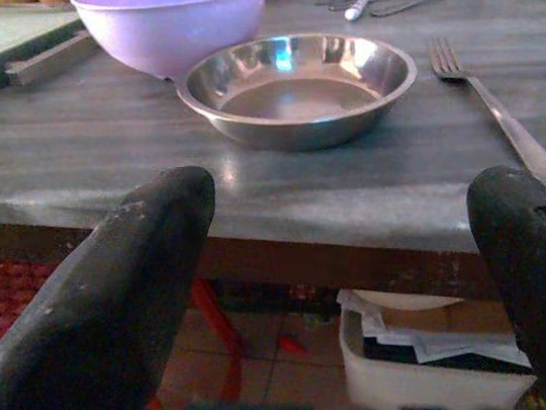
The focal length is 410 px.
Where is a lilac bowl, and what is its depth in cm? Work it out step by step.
Location: (159, 22)
Endpoints: (91, 33), (262, 14)
Size in pixels = sqrt((262 - 91)^2 + (33 - 14)^2) = 172 px
Actual size ≈ 11.8 cm
Distance from the camera = focal length * actual size / size in pixels = 410 * 11.8 / 172 = 28.1 cm
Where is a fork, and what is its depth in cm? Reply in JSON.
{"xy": [541, 164], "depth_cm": 18.9}
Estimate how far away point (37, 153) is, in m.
0.228
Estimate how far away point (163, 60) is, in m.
0.279
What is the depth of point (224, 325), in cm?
76.1
